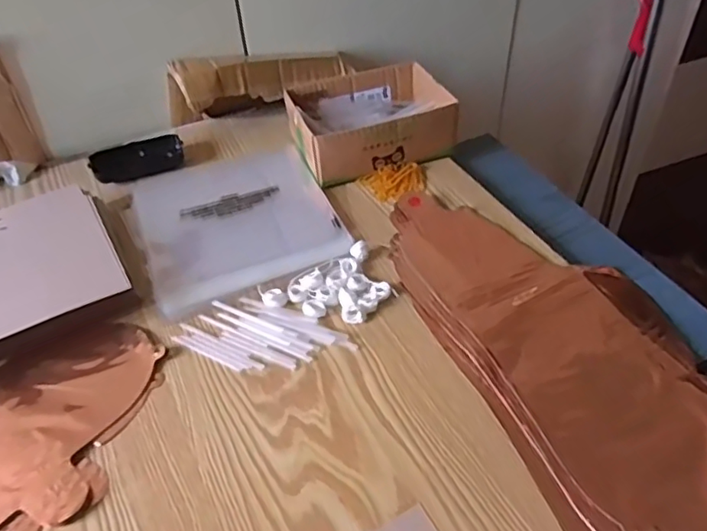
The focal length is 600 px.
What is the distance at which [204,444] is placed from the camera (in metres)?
0.487

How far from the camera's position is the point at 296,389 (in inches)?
20.43

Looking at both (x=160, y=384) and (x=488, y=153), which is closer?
(x=160, y=384)

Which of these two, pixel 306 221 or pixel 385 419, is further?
pixel 306 221

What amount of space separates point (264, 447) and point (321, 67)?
1.841 ft

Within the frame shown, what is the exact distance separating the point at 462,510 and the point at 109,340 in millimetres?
351

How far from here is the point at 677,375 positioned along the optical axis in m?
0.522

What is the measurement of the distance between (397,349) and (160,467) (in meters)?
0.222

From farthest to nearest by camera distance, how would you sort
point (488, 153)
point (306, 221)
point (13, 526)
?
point (488, 153) > point (306, 221) > point (13, 526)

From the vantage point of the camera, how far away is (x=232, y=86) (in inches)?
31.04

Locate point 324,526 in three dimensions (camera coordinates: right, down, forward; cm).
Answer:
(-2.1, 19.0, 43.5)

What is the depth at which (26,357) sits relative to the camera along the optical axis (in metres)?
0.560

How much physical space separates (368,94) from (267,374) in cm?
42.6

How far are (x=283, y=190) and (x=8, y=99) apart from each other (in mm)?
349

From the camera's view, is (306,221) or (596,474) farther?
(306,221)

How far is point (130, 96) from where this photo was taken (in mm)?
1058

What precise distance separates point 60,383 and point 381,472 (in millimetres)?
293

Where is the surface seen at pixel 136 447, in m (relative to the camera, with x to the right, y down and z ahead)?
(-0.176, 0.147, 0.487)

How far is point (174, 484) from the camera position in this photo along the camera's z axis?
46.4 centimetres

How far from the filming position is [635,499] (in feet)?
1.434

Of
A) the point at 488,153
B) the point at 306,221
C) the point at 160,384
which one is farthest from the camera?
the point at 488,153

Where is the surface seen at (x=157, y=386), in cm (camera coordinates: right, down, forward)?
(-17.2, 10.7, 52.7)

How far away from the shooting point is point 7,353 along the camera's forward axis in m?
0.566
